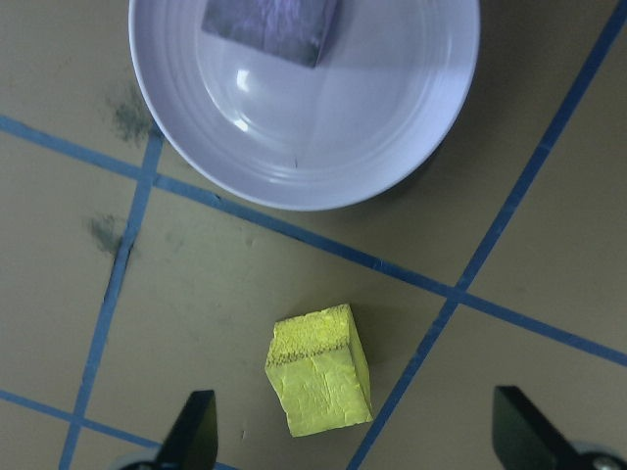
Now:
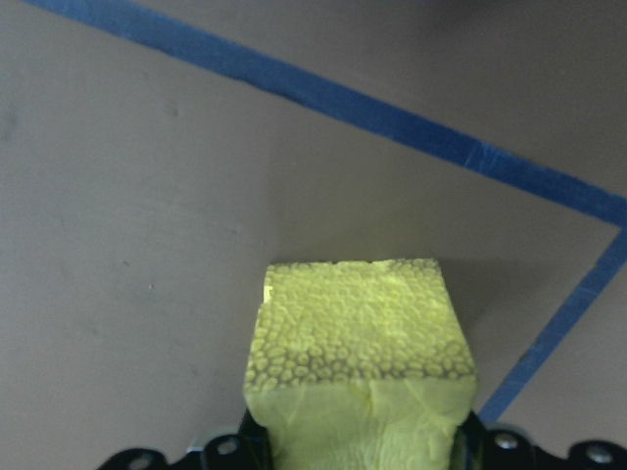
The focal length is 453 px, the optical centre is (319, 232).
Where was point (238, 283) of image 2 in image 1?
[270, 317]
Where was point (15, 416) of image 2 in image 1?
[145, 386]
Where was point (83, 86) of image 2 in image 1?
[214, 231]
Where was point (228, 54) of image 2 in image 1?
[275, 222]
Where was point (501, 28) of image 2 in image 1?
[383, 217]
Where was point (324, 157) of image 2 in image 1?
[312, 263]
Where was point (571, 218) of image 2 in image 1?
[423, 293]
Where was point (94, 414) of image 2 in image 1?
[188, 386]
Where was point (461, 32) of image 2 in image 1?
[368, 218]
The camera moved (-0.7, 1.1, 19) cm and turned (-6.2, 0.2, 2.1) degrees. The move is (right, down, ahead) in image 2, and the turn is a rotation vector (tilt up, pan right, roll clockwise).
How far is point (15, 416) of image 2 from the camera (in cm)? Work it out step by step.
Same point in image 1: (145, 386)
Lens distortion: small
Without the rotation = (145, 386) rotated by (6.2, -0.2, -2.1) degrees = (153, 339)
Parallax in x = 153 - 15 = 138 px
Pixels from centre = 153 - 319 = -166 px
Depth = (focal length · move right - pixels from centre · move ahead) / parallax = (453 · (-0.7) - (-166) · 19) / 138 = (-317.1 - (-3154)) / 138 = 2836.9 / 138 = 20.6 cm
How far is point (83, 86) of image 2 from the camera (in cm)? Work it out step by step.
Same point in image 1: (214, 231)
Lens distortion: small
Without the rotation = (214, 231) rotated by (6.2, -0.2, -2.1) degrees = (211, 186)
Parallax in x = 211 - 83 = 128 px
Pixels from centre = 211 - 319 = -108 px
Depth = (focal length · move right - pixels from centre · move ahead) / parallax = (453 · (-0.7) - (-108) · 19) / 128 = (-317.1 - (-2052)) / 128 = 1734.9 / 128 = 13.6 cm
